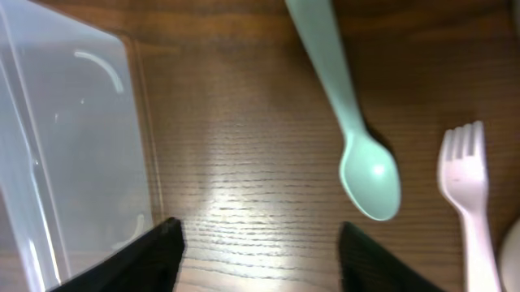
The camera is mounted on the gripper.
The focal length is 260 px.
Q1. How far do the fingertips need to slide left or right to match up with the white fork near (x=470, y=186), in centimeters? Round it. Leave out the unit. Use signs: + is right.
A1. 13

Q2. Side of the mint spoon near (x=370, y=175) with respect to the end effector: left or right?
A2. right

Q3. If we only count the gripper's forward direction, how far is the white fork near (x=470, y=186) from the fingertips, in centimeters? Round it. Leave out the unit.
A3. 7

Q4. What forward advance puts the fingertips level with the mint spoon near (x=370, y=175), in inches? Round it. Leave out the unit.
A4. 3

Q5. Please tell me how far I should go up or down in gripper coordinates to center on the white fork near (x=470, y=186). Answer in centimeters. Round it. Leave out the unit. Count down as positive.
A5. 2

